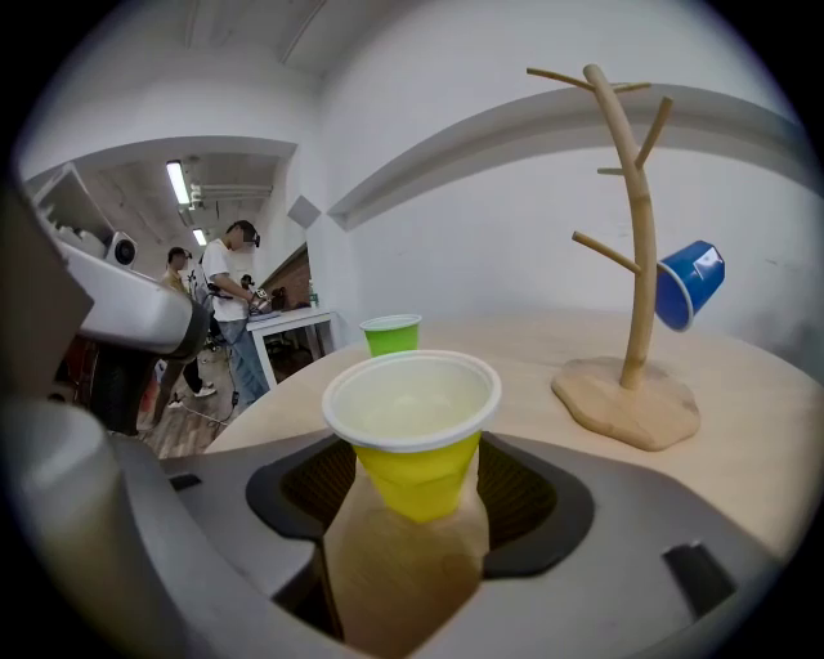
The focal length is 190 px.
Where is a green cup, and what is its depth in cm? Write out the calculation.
Position in the image: (393, 336)
Endpoints: (366, 338), (417, 330)
Size in the image = sqrt((417 - 366)**2 + (338 - 330)**2) = 52 px
Physical size ~ 5.7 cm
Distance from the camera = focal length * physical size / size in the image = 190 * 5.7 / 52 = 20.8 cm
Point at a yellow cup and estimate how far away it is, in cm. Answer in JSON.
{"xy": [412, 452], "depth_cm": 5.7}
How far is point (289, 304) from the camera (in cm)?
286.3
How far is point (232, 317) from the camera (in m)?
1.037
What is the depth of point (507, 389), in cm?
19.6
